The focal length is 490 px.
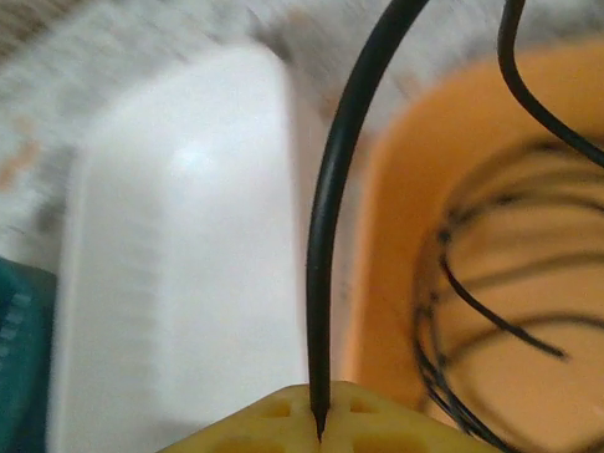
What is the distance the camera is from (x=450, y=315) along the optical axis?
0.22 metres

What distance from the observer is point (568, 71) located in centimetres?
16.9

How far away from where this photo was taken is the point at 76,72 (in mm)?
474

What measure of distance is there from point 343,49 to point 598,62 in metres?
0.17

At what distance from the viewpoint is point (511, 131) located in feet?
0.69

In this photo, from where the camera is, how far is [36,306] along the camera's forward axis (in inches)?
11.69

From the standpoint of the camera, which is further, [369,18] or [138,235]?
[138,235]

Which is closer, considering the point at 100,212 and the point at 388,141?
the point at 388,141

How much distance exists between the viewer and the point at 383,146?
194 mm

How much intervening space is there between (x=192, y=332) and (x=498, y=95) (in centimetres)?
22.5

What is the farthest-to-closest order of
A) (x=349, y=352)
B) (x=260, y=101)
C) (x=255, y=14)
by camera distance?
(x=255, y=14) > (x=260, y=101) > (x=349, y=352)

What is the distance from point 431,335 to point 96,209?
22.1 centimetres

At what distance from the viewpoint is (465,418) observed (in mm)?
203

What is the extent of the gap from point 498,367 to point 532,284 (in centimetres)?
3.9

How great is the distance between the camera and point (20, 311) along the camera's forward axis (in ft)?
1.35

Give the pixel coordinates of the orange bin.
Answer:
(410, 214)

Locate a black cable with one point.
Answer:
(322, 240)

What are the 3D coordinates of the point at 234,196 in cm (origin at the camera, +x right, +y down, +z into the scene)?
(-4.4, -2.0, 31.8)

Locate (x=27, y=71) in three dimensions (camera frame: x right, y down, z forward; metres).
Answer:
(-0.299, -0.169, 0.531)
